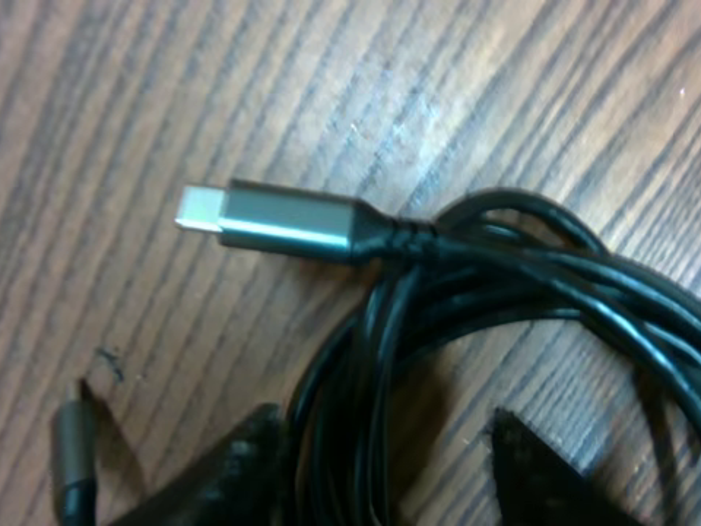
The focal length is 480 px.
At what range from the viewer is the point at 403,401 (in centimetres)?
11.3

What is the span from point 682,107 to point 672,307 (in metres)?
0.05

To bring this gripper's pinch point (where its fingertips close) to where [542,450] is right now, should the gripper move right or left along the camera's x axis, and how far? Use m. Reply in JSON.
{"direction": "right", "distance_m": 0.022}

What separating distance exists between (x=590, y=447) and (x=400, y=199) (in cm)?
7.4

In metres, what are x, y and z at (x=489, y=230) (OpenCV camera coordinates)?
(0.031, -0.007, 0.104)

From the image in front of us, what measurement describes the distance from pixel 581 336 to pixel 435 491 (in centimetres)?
5.1

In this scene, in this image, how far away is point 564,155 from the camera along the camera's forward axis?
10.6 cm

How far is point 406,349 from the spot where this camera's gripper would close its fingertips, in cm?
1.9

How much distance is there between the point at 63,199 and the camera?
0.13 m

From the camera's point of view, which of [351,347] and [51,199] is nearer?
[351,347]

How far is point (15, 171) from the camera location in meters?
0.13

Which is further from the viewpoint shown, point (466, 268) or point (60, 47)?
point (60, 47)

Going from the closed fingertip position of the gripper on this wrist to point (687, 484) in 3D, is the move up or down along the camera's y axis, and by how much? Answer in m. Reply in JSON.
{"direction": "down", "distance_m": 0.018}

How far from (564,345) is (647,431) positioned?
0.03 metres

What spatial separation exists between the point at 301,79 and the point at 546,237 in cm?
6.9

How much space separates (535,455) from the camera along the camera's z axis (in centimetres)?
7.0

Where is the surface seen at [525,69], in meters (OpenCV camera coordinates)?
(0.041, -0.045, 0.107)

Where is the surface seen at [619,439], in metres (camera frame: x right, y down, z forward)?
(0.063, 0.041, 0.105)

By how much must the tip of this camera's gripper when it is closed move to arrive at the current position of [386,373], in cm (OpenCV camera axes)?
(0.0, -1.1, 0.3)

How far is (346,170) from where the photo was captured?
11.4 cm

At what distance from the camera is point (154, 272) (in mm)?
123

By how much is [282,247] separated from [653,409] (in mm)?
92

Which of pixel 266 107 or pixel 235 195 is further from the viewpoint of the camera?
pixel 266 107

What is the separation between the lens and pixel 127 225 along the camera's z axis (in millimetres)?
124

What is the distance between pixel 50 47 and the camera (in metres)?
0.13
